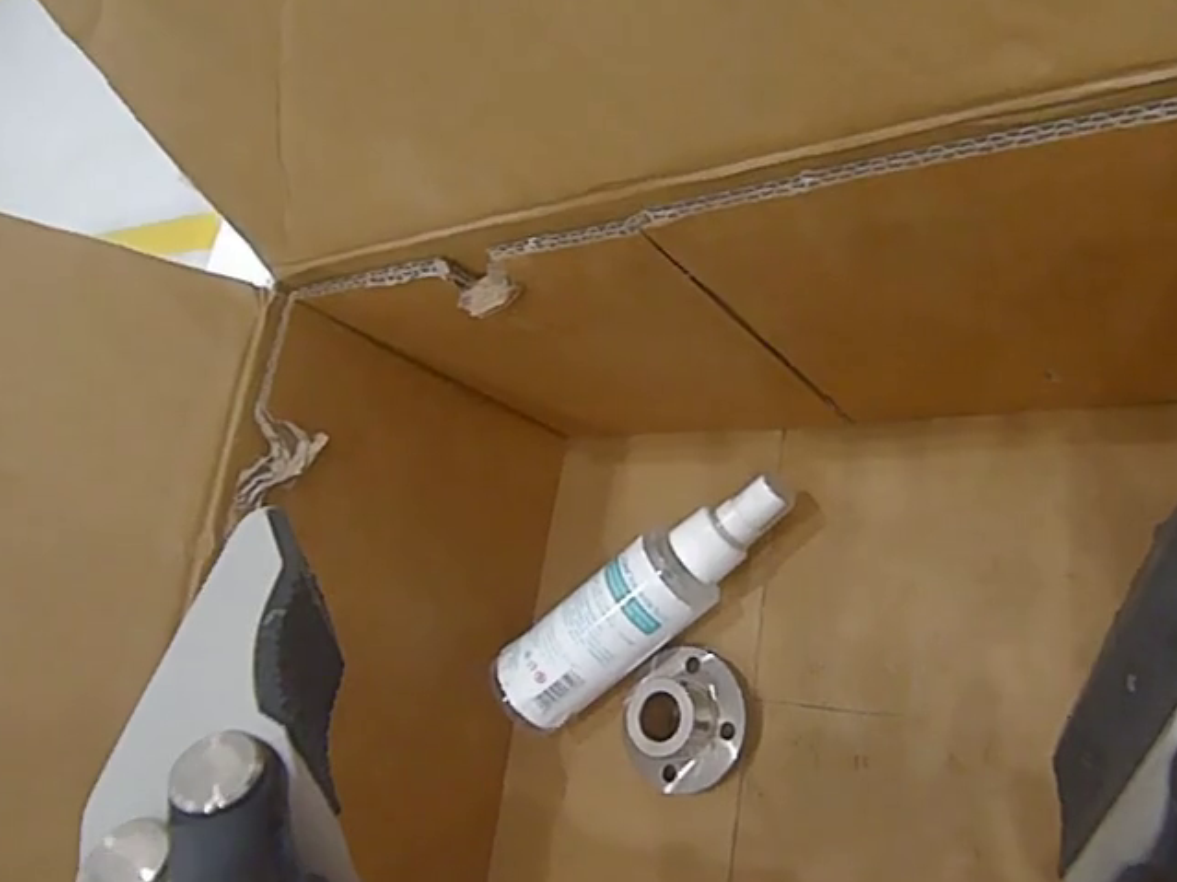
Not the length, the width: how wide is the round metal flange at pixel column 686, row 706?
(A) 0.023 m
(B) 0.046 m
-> (B)
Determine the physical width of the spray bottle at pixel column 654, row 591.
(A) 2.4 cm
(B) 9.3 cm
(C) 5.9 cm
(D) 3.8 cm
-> (D)
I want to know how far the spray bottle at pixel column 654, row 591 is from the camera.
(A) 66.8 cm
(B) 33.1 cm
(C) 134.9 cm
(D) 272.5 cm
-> (B)
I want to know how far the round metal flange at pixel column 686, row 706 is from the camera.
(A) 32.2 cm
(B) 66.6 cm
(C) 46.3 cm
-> (A)
